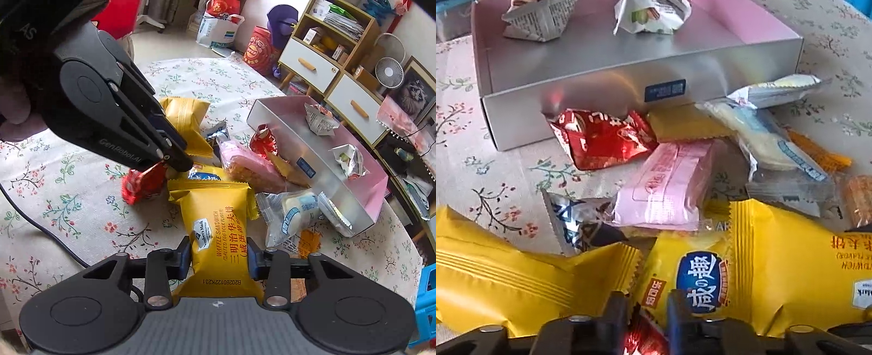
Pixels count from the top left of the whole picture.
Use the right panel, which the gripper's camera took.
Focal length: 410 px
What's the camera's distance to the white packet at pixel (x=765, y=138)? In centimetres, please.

Maybe 23.2 cm.

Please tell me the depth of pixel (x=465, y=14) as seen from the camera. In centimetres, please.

Maybe 102.7 cm.

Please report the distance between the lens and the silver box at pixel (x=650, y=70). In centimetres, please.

Maybe 26.9 cm.

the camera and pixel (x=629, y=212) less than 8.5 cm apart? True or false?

false

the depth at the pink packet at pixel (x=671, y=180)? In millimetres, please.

Maybe 189 mm.

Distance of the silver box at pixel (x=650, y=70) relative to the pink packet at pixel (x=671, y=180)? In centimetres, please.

Looks like 10.9 cm.

